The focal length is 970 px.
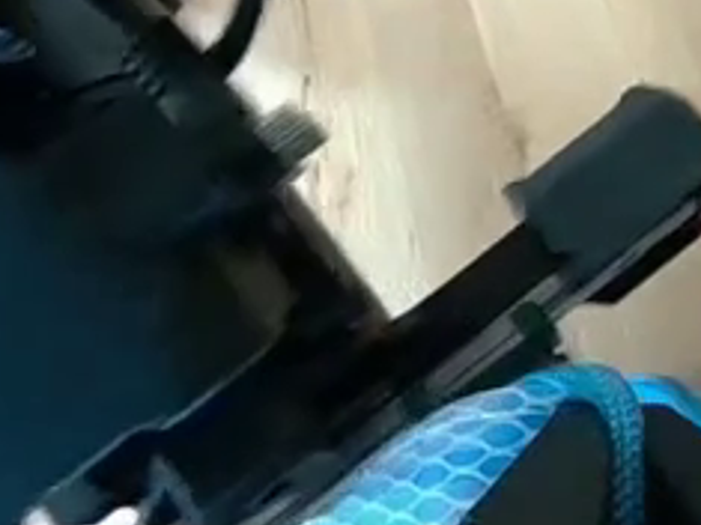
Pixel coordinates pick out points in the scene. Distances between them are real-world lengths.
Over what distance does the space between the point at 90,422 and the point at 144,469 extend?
34mm

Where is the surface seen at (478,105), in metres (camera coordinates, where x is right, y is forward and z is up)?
(0.041, 0.301, 0.049)

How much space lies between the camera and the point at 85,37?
14.7 cm

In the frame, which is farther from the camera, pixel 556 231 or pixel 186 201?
pixel 556 231

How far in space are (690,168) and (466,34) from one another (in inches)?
6.97

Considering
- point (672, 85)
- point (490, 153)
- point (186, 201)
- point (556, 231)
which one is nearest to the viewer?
point (186, 201)

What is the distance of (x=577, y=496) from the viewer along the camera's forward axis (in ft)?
0.250

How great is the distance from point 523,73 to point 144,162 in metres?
0.183

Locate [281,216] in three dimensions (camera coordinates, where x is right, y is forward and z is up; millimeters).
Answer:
(-9, 144, 7)

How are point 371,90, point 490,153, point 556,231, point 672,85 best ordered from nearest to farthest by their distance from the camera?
1. point 556,231
2. point 672,85
3. point 490,153
4. point 371,90

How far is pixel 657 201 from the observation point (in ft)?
0.498

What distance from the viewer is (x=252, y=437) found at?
0.527 feet

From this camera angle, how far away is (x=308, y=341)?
0.159 metres

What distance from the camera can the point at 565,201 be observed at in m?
0.156

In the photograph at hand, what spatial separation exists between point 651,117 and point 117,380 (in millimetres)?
91

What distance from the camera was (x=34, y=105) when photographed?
0.150 m

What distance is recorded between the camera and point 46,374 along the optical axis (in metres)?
0.127

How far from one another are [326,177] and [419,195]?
0.060 m

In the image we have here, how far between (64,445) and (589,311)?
0.478 ft

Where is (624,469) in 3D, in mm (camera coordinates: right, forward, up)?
(25, 87, -19)

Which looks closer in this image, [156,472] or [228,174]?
[228,174]

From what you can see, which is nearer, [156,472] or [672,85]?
[156,472]

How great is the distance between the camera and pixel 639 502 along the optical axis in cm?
8.7
